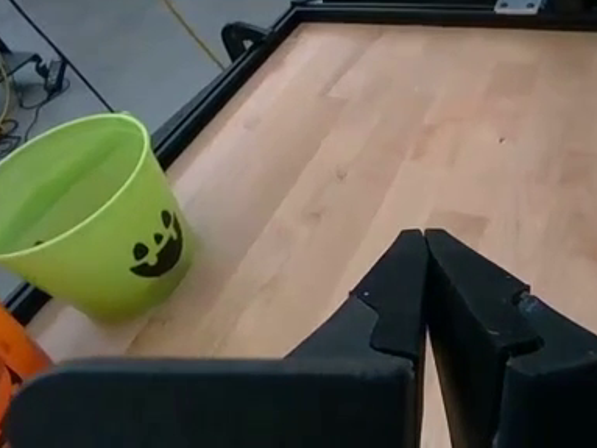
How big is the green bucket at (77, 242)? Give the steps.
Real size ≈ 16.6 cm
Opposite edges: (31, 140), (120, 319)
Size in the image = √((120 − 31)² + (319 − 140)²) = 200 px
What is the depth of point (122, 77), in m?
2.636
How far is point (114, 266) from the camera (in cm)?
37.1
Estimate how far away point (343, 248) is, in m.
0.421
